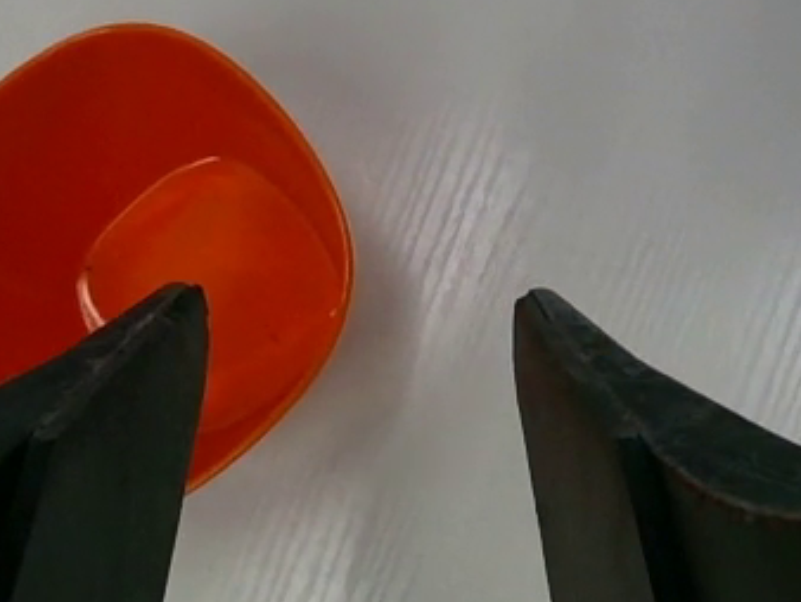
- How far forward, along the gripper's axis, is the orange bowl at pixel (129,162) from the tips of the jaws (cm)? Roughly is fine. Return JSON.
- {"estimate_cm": 10}
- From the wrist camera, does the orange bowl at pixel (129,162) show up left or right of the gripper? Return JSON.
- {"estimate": "left"}
